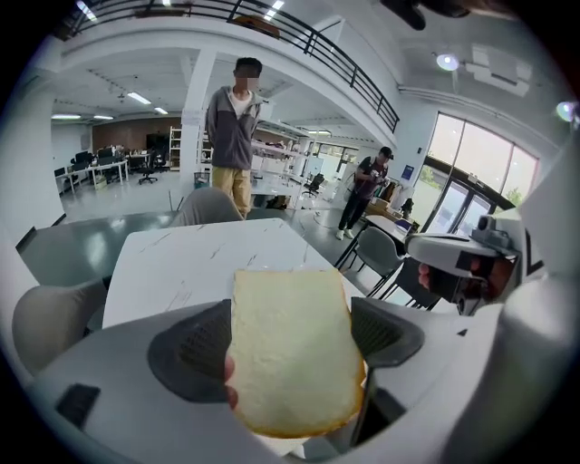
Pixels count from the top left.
[request] Looking at this photo, what's the depth of the surface at (318, 169)?
[reply] Around 5.06 m
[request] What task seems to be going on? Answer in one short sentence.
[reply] A slice of bread is being picked up or handed over with the gripper.
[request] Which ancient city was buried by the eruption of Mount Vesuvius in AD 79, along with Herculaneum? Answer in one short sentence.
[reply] The Roman city of Pompeii was buried by that eruption.
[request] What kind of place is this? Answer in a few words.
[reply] A large open office or lab
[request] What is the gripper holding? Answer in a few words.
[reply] A slice of white bread
[request] farther from camera: the person at (233, 135) than the surface at (175, 148)? True or false?
[reply] False
